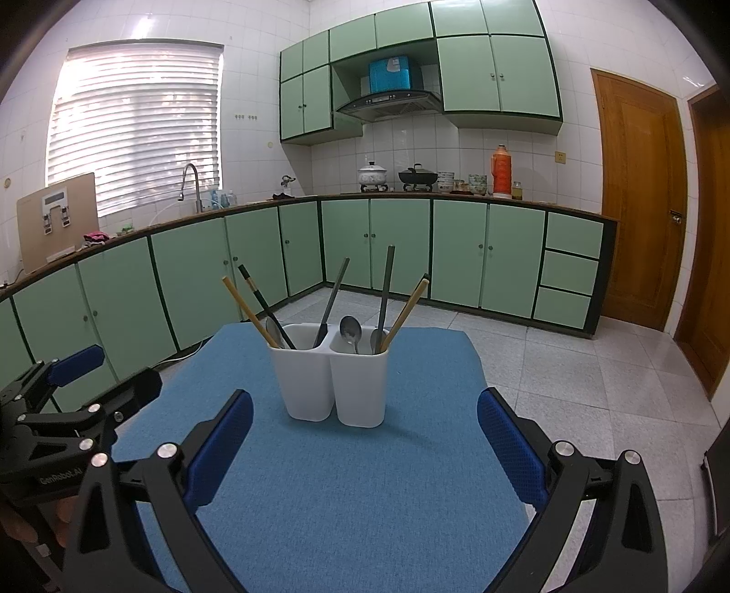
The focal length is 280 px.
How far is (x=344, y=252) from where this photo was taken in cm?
215.4

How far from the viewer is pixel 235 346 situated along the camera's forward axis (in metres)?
0.556

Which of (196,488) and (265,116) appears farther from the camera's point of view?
(265,116)

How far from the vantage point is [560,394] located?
3.324ft

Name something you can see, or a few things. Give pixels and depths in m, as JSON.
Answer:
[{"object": "tiled floor", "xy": [570, 387], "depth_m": 1.040}, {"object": "white two-compartment utensil holder", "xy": [335, 379], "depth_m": 0.331}, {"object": "blue mat", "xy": [365, 493], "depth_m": 0.263}]

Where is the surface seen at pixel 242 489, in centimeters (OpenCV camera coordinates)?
(-14.3, 20.7, 25.7)

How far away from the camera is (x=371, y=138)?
7.155ft

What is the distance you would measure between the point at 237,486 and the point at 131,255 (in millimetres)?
1333

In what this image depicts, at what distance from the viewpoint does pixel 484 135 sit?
1694 millimetres

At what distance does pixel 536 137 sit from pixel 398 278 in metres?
1.538

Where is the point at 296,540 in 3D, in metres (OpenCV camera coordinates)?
(-0.068, 0.227, 0.205)

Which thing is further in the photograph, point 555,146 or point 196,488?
point 555,146

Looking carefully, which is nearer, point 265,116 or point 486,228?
point 486,228

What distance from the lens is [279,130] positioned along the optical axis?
213.2 cm

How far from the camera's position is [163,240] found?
1140mm

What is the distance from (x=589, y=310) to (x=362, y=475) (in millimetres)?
1714

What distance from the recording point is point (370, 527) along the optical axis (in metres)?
0.222

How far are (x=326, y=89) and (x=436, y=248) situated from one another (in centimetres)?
159.5
